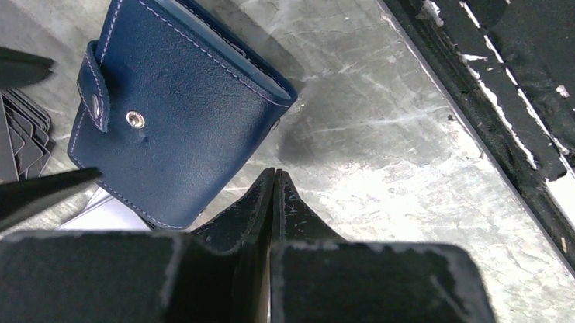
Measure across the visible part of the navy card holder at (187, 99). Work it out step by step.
Real size ~ 8.2 cm
Opposite edges: (88, 44), (238, 169)
Size in pixels = sqrt((238 - 88)**2 + (169 - 44)**2) = 195 px
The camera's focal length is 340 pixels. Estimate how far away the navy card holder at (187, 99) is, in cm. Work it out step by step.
Distance from the camera = focal length * real size / size in pixels = 340 * 8.2 / 195 = 14.3 cm
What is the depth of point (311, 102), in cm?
14.2
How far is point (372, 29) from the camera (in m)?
0.121
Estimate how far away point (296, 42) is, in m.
0.132
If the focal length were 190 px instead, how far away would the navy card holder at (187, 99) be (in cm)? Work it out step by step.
Distance from the camera = focal length * real size / size in pixels = 190 * 8.2 / 195 = 8.0 cm
